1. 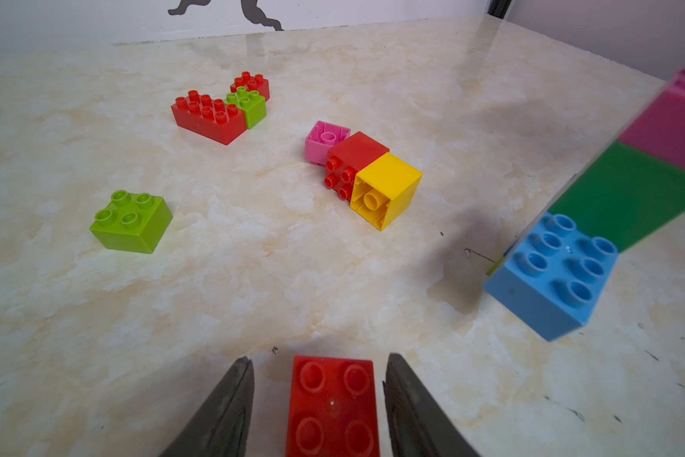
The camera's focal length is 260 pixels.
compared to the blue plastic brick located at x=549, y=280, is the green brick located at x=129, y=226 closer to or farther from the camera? farther
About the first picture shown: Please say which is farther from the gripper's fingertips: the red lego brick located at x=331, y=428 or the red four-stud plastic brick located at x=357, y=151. the red four-stud plastic brick
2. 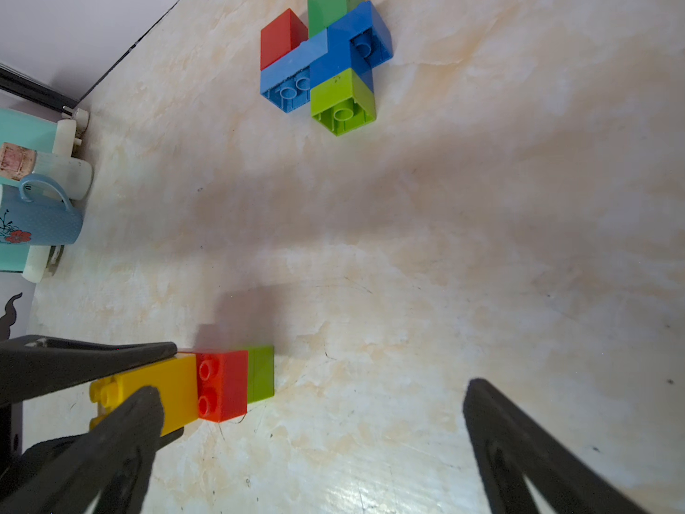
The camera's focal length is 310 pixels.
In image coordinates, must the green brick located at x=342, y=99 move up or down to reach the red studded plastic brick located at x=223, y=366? down
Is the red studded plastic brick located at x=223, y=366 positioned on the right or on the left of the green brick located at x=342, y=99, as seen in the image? left
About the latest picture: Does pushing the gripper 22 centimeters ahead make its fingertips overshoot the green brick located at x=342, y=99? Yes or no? yes
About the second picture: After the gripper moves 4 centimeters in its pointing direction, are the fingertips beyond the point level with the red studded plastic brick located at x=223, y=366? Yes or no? no
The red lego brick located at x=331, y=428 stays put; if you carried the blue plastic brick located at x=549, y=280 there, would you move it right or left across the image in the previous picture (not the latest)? left
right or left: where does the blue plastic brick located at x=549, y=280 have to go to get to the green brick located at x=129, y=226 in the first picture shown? left
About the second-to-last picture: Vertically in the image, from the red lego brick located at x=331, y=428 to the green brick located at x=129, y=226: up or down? up
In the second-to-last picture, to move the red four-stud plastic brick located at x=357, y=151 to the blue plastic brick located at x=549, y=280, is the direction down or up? down
